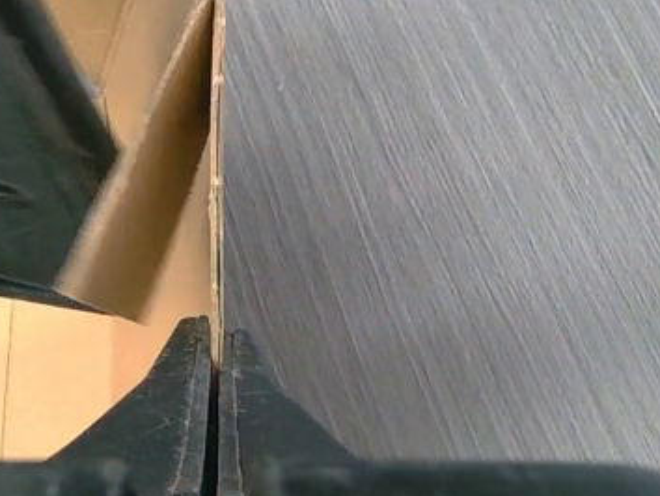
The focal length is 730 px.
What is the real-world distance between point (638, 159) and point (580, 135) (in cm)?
3.1

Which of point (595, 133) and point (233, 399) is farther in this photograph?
point (595, 133)

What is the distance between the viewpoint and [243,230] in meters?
0.39

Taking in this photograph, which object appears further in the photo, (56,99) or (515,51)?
(515,51)

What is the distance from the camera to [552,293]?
1.266 ft

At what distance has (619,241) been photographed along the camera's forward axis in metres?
0.39

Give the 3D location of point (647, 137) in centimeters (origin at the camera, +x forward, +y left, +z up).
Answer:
(41.0, -16.6, 5.9)

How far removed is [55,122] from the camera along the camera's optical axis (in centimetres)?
13.2

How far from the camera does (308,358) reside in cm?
37.2

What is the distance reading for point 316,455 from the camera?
8.2 centimetres

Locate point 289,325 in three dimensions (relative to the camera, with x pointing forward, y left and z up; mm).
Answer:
(376, 21, -40)

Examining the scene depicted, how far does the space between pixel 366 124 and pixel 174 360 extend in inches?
12.11

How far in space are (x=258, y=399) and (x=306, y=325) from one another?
0.28 meters

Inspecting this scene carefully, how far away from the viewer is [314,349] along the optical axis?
14.68 inches

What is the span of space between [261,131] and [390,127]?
2.76 inches

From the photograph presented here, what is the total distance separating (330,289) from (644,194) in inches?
6.68

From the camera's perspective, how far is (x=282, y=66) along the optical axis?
41.5cm

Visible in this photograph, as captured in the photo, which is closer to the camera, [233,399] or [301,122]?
[233,399]

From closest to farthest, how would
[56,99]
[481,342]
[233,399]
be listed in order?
[233,399] < [56,99] < [481,342]

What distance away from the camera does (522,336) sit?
0.38 metres

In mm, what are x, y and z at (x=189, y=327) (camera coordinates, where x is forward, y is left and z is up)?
(136, 27, -15)

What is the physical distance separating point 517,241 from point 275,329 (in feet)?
0.44

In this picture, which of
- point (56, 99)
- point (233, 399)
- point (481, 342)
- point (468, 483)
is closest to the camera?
point (468, 483)
